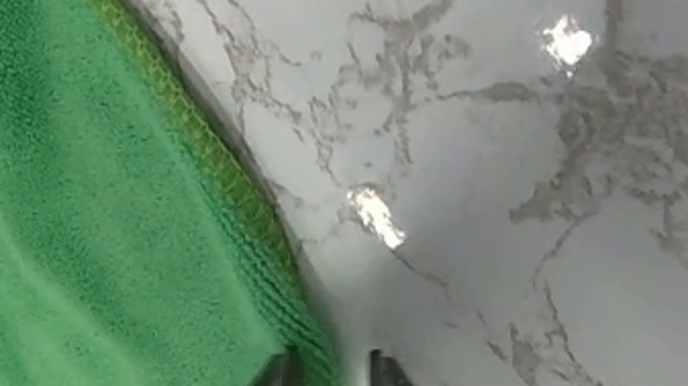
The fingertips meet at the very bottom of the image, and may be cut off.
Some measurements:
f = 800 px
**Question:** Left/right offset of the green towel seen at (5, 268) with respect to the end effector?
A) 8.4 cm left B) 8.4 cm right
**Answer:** A) 8.4 cm left

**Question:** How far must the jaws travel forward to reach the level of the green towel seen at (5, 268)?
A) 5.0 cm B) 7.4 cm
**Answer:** A) 5.0 cm

